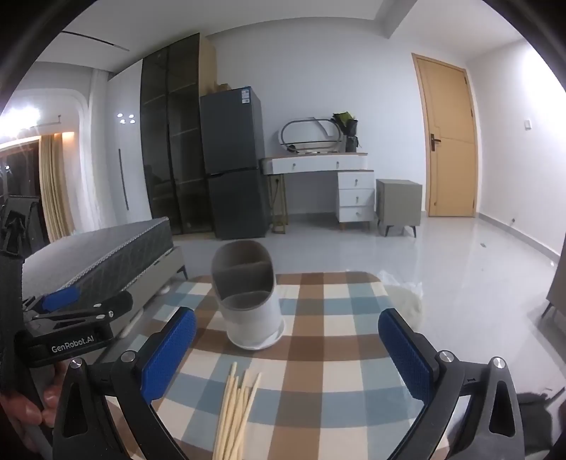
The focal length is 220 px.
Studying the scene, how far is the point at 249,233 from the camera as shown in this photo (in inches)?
79.89

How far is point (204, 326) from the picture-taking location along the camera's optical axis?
0.436 metres

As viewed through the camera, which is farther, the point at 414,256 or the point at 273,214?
the point at 273,214

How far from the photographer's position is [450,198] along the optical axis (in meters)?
2.199

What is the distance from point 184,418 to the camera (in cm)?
22.3

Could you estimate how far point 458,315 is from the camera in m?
0.773

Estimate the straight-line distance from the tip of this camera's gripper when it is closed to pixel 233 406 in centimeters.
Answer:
25.2

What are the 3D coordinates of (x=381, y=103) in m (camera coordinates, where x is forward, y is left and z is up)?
(1.884, -1.027, 1.587)

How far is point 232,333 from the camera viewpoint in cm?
36.2

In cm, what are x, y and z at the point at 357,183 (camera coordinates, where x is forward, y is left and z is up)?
(183.6, -62.1, 56.5)

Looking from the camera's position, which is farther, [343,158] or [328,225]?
[328,225]

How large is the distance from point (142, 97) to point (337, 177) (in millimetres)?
2345

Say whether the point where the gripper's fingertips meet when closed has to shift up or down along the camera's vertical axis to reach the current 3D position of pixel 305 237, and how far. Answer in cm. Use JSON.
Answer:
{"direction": "up", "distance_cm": 10.8}

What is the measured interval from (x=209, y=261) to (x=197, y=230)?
688 millimetres

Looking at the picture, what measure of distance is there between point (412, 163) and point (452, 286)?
5.571 feet

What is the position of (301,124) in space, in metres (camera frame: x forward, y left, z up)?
(2.039, -0.132, 1.273)

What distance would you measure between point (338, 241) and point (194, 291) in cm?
143.0

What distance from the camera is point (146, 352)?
0.068 m

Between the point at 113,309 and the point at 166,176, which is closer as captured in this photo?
the point at 113,309

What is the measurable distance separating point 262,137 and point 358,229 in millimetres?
1357

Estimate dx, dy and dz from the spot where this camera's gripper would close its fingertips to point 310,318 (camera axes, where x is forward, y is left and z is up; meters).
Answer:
(0.316, -0.045, -0.119)

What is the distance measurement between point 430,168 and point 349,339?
259.5 centimetres

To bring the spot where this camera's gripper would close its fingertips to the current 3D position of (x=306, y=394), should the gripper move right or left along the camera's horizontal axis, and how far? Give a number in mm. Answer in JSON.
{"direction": "right", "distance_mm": 25}

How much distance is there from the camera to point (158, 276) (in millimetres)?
1023

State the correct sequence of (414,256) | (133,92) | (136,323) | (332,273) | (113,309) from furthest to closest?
(133,92)
(414,256)
(136,323)
(332,273)
(113,309)

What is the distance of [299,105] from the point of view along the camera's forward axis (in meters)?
1.988

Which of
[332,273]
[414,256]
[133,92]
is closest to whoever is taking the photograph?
[332,273]
